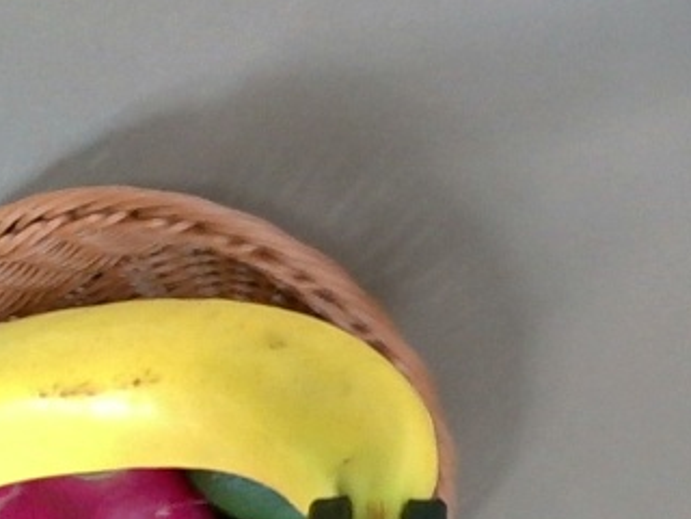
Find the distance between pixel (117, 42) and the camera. Depth: 35.8 cm.
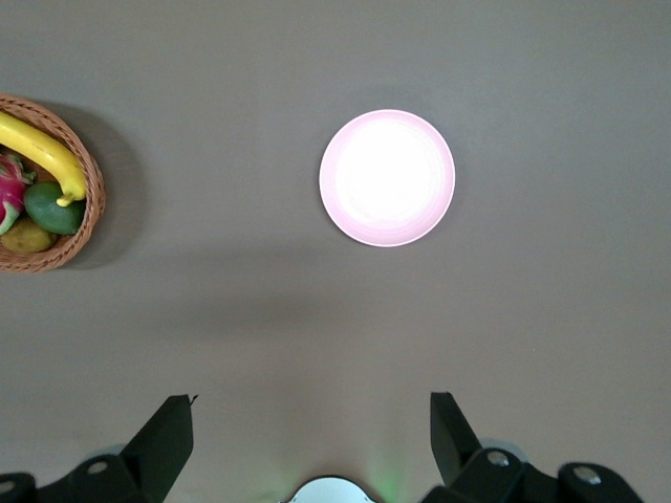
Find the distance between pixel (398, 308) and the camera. Depth: 65.3 cm.
